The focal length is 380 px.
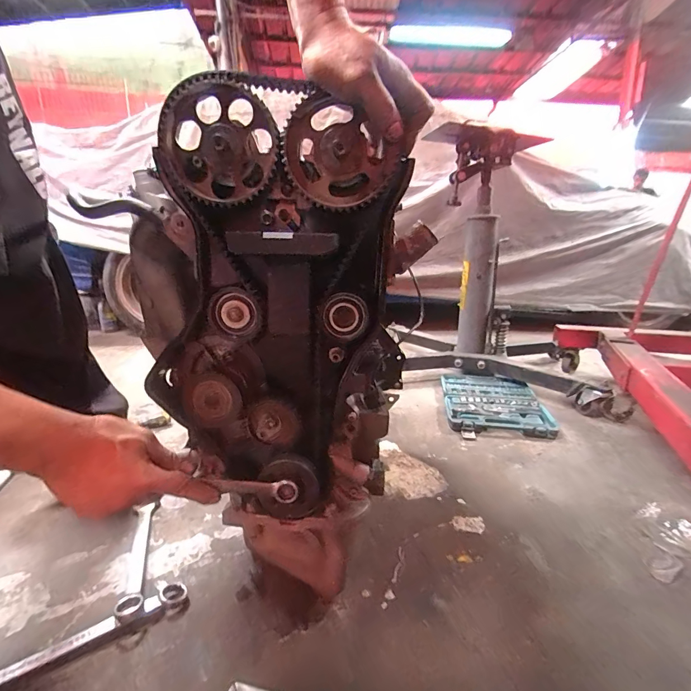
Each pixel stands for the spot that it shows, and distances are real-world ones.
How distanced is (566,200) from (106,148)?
2.254 m

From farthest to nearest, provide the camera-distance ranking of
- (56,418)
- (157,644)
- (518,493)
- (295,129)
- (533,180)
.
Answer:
(533,180) > (518,493) > (157,644) > (295,129) > (56,418)

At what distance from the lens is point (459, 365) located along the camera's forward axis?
135.0 cm

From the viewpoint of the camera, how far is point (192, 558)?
23.32 inches

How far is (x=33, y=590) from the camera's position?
0.540 meters

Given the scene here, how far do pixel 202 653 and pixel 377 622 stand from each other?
22.0cm

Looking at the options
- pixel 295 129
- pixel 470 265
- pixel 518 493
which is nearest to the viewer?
pixel 295 129

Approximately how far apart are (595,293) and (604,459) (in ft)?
5.617

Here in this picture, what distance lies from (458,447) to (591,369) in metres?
0.909

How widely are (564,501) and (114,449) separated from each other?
0.793 meters

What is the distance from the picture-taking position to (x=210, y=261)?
41.3 centimetres

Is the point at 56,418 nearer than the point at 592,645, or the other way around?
the point at 56,418

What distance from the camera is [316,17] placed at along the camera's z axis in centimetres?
31.7

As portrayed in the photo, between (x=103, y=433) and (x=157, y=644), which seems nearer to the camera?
(x=103, y=433)

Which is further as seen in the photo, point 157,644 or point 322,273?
point 157,644

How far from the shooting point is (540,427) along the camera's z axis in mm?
987

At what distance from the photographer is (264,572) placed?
1.863 ft

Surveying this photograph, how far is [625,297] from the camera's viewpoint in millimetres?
1990

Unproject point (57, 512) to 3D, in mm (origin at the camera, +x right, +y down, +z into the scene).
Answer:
(-507, 294, 665)

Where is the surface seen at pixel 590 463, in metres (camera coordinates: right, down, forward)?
(0.569, 0.274, 0.877)

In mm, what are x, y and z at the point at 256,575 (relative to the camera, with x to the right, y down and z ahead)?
(-133, 344, 565)

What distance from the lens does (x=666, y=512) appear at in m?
0.694

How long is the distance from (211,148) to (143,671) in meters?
0.583
